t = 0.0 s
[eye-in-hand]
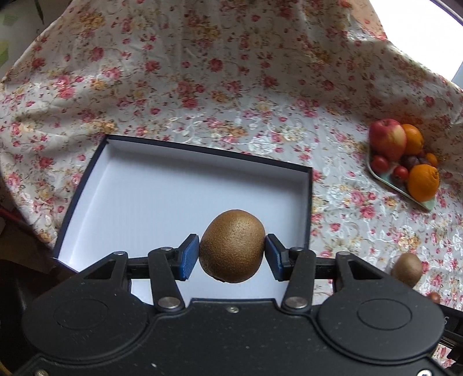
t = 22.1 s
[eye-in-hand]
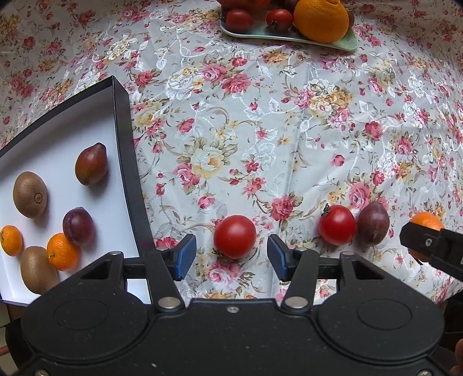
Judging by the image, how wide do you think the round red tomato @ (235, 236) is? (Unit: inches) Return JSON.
{"estimate_in": 1.3}

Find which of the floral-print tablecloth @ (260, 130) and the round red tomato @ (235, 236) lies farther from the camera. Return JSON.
{"estimate": "floral-print tablecloth"}

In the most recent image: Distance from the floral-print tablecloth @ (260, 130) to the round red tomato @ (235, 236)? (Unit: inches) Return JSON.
{"estimate_in": 4.0}

